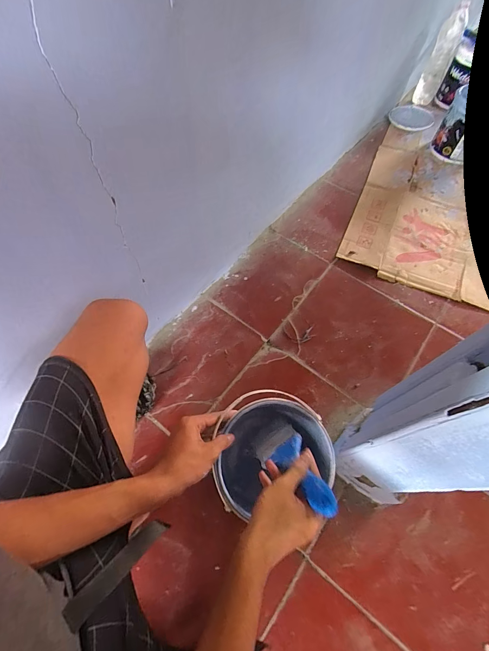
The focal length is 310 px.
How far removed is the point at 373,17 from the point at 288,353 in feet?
3.207

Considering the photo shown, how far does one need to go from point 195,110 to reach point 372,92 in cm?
94.7

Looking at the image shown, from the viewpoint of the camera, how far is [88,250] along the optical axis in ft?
1.463

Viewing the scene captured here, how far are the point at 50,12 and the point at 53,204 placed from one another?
17.5cm

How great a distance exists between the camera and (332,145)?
1.042m

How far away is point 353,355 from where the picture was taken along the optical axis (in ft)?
2.568

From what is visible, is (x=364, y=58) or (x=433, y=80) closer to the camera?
(x=364, y=58)

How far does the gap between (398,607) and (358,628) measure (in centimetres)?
8.1

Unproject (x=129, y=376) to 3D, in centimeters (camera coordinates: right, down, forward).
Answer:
(-17.2, 7.6, 46.0)

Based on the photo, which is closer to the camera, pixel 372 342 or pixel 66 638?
pixel 66 638

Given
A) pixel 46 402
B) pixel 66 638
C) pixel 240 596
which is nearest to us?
pixel 66 638

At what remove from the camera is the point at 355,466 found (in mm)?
546

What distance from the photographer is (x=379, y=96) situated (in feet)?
3.996

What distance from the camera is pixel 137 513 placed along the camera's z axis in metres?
0.352

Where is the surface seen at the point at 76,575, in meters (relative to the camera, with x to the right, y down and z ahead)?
(-0.174, 0.260, 0.319)

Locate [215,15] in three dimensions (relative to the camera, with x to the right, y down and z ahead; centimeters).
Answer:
(-3.9, -42.2, 41.8)

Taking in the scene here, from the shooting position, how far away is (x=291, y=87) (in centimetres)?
67.2

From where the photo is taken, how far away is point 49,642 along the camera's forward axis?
0.244 m

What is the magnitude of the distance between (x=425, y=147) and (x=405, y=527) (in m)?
1.373

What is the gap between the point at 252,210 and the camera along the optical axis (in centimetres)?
85.9

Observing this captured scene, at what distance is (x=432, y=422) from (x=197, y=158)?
57.5 cm

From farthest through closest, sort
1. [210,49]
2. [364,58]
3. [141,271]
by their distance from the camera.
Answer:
[364,58] → [141,271] → [210,49]

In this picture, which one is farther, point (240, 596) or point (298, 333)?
point (298, 333)
